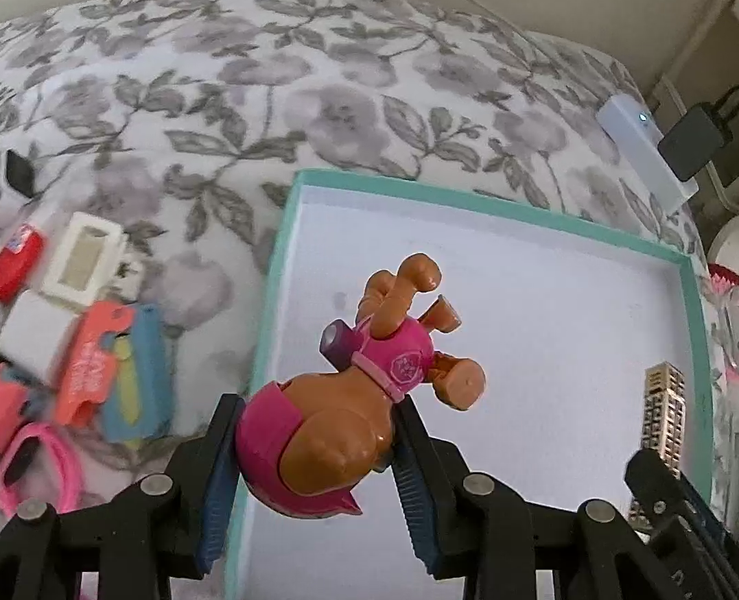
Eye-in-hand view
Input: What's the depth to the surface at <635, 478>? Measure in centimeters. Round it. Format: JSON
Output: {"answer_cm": 14}
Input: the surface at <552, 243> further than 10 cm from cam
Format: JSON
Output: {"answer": true}
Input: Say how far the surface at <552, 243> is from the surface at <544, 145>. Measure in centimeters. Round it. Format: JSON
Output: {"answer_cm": 10}
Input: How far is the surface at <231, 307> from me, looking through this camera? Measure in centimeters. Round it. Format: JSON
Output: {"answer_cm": 22}
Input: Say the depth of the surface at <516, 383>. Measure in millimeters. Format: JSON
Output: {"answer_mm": 226}
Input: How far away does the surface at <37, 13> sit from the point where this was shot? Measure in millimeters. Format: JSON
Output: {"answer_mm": 301}
